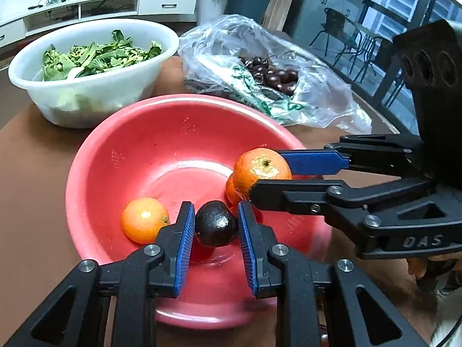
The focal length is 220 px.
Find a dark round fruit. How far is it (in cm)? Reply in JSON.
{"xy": [216, 224], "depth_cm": 12.2}
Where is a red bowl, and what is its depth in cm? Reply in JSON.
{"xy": [166, 124], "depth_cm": 19.8}
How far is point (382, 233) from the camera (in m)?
0.071
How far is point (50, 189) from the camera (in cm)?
16.2
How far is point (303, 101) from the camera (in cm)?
29.0
